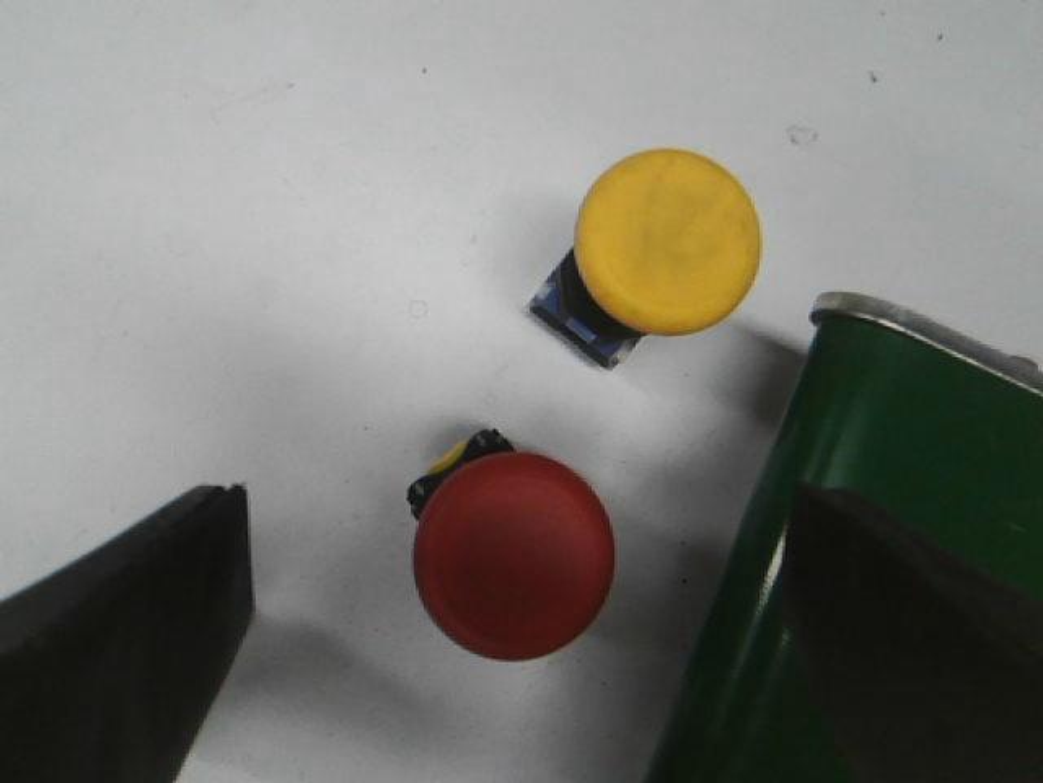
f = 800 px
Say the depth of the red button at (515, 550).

It's 151 millimetres away.

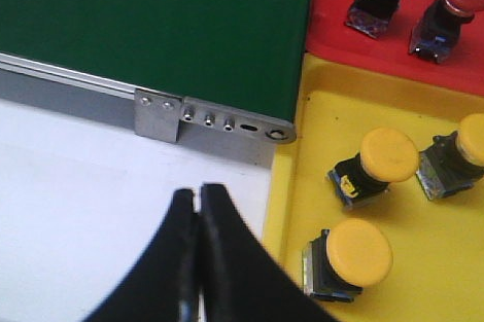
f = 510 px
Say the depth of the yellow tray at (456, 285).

It's 361 millimetres away.

